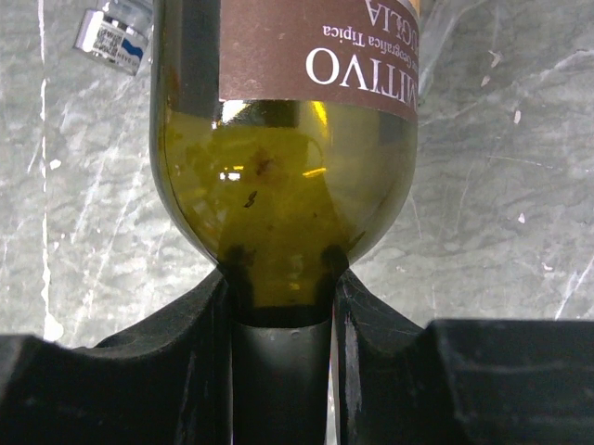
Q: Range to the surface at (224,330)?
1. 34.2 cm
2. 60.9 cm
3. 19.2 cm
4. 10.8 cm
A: 4
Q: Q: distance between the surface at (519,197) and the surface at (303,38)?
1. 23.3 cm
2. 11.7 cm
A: 1
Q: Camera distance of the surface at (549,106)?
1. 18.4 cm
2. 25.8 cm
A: 2
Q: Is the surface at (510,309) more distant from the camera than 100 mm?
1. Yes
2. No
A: 1
